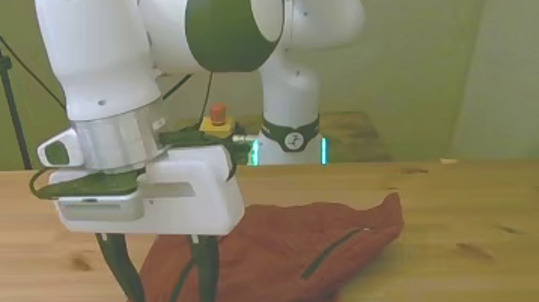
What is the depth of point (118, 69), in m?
0.494
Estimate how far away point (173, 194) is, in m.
0.536
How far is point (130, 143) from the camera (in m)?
0.516
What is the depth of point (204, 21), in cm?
49.6
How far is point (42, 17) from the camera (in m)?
0.488
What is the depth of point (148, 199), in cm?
55.1
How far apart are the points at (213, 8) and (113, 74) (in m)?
0.098
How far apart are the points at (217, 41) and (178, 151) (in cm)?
9.9
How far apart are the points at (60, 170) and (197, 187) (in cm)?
15.0
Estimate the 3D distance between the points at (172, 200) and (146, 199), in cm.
2.9
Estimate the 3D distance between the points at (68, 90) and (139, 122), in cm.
6.6
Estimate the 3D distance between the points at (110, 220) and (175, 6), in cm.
21.1
